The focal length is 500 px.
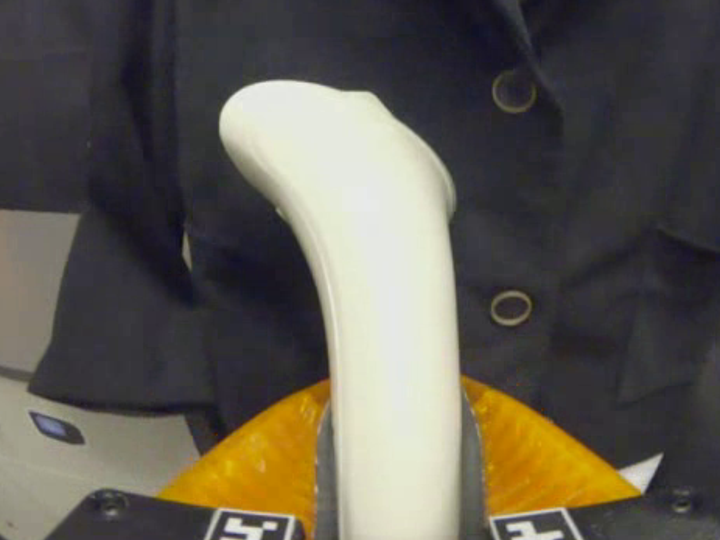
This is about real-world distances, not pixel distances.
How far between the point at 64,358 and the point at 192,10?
0.229m

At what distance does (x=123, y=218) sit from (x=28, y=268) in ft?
0.640

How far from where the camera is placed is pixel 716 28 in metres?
0.220

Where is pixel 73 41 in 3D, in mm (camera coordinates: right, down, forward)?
(-444, -361, 584)

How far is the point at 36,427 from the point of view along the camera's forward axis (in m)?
0.291

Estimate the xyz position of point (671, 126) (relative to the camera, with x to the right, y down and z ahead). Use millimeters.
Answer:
(184, -90, 244)

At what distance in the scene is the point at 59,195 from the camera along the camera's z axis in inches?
27.56

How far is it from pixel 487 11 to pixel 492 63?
0.029m

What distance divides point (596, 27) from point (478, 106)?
3.87 inches

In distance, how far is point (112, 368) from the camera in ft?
0.828

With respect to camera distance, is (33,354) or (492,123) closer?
(492,123)

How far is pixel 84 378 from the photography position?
0.805 ft

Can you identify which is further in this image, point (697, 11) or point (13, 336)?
point (13, 336)

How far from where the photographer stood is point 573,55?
0.230 m

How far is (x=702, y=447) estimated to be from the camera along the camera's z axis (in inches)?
31.68

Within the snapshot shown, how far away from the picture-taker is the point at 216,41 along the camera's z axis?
8.48 inches

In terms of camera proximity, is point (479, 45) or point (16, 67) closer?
point (479, 45)

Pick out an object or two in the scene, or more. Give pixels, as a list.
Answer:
- garment steamer (369,299)
